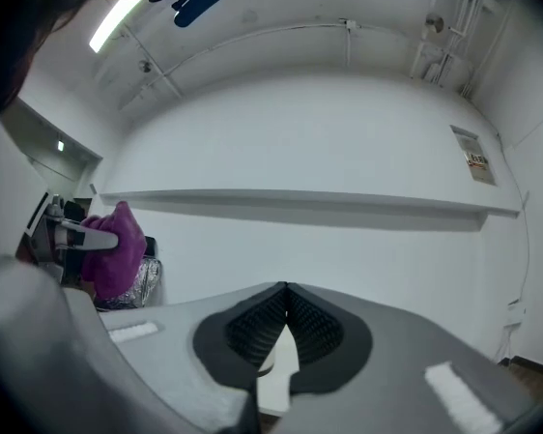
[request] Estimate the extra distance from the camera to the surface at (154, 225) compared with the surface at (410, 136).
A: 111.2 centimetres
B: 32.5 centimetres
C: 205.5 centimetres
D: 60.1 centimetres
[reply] D
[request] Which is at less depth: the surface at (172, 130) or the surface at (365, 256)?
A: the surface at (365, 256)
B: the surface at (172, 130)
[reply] A
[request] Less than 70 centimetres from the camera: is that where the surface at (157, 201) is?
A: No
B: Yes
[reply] A
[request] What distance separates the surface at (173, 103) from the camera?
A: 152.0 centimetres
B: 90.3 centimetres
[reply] A
